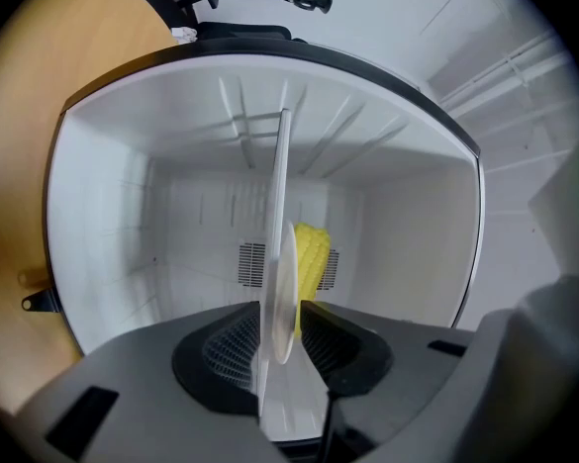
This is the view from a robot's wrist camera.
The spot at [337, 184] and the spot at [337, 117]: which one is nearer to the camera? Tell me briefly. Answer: The spot at [337, 117], I think.
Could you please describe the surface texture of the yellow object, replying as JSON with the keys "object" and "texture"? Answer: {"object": "yellow object", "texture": "bumpy"}
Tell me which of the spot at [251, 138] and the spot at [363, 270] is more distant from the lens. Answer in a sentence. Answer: The spot at [363, 270] is deeper.
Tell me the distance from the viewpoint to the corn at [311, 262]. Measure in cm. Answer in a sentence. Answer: The camera is 12.2 centimeters from the corn at [311, 262].
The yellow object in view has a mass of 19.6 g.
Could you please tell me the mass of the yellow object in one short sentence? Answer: The yellow object has a mass of 19.6 g.
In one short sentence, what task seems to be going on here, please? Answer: A gripper seems to be placing a thin white item into a white container or taking it out.
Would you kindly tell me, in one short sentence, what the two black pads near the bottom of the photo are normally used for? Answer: They are normally used for gripping and holding objects.
